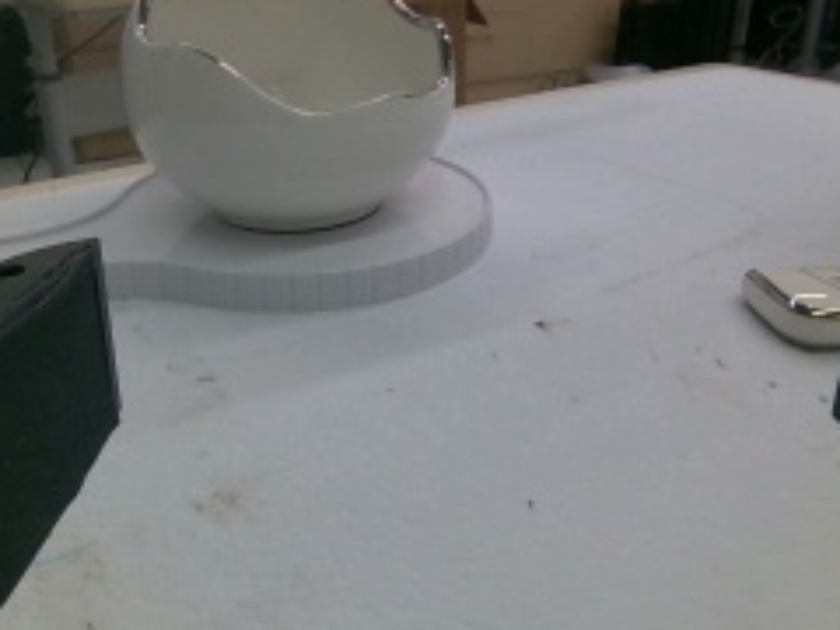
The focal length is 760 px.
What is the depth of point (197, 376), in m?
0.238
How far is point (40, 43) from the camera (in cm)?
160.9
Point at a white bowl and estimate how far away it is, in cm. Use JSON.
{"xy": [288, 75], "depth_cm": 35.7}
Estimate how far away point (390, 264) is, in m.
0.285
